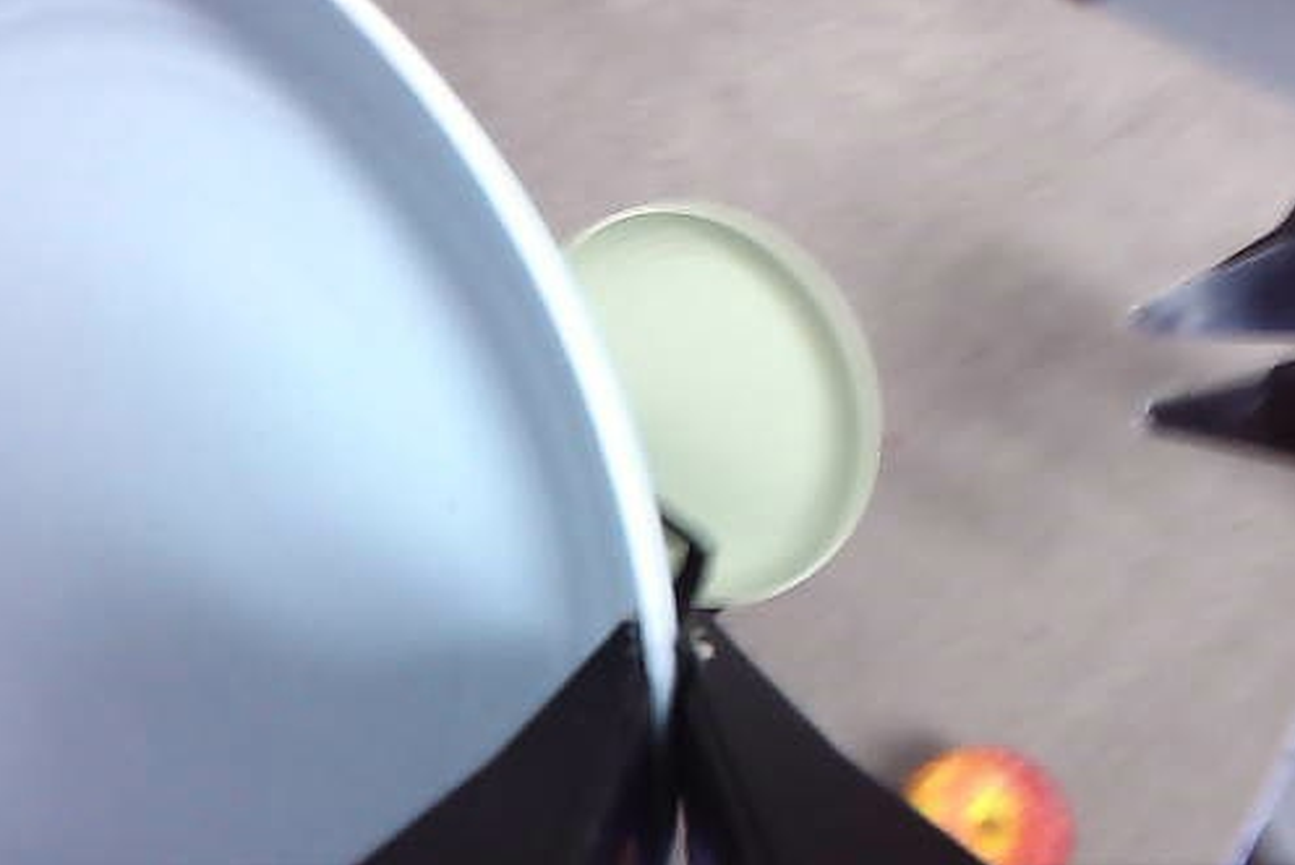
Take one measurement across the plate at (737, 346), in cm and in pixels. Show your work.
Real span ≈ 18.1 cm
Edges: (682, 205), (817, 565)
Apparent span = sqrt((817 - 682)^2 + (565 - 205)^2) = 384 px
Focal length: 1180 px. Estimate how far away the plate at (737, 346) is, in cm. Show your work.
Depth = focal length * real span / apparent span = 1180 * 18.1 / 384 = 55.6 cm
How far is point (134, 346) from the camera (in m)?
0.17
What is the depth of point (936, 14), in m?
0.92
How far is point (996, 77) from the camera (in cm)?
88.1
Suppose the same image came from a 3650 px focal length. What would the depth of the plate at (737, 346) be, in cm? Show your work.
Depth = focal length * real span / apparent span = 3650 * 18.1 / 384 = 172.0 cm
